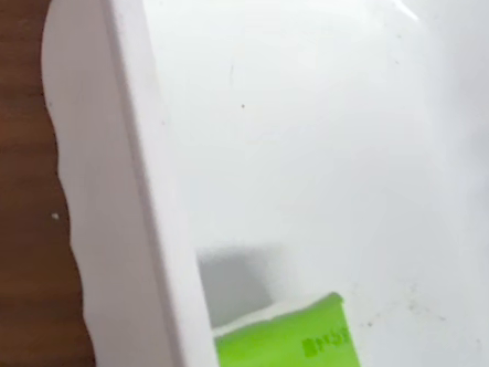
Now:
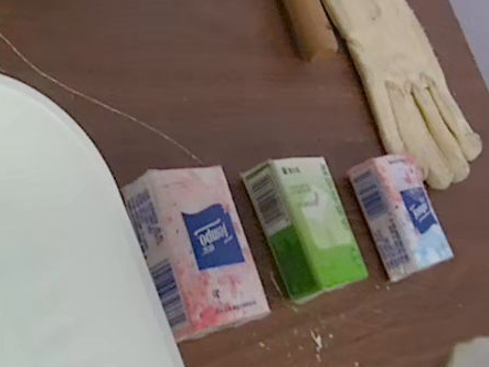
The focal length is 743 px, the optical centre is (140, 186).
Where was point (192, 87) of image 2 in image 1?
out of view
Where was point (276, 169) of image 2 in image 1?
out of view
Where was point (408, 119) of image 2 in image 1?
out of view
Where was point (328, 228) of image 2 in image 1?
out of view
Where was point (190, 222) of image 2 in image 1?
out of view
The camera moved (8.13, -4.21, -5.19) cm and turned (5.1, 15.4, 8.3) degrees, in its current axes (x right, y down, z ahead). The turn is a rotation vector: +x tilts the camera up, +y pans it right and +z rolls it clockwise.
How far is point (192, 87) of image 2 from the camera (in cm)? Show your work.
Match in image 1: out of view, so can't triangulate
Estimated depth ~ 44.3 cm
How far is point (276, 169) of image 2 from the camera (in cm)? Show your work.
Match in image 1: out of view, so can't triangulate
Estimated depth ~ 42.0 cm
